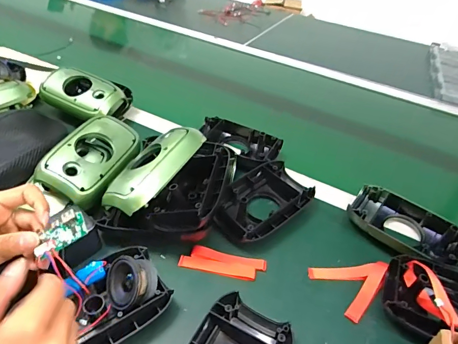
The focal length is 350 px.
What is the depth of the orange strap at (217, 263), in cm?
46.6
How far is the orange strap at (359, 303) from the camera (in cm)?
45.4
